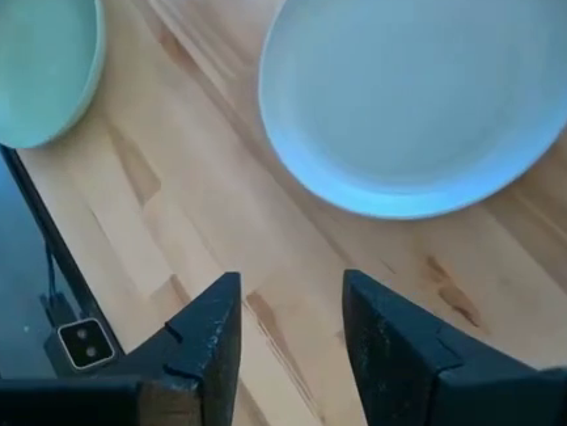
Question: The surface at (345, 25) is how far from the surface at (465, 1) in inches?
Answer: 3.1 inches

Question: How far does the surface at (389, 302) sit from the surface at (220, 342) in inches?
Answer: 1.5 inches

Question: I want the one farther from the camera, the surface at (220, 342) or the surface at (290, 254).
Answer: The surface at (290, 254)

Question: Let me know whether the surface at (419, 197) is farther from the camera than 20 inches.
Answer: No

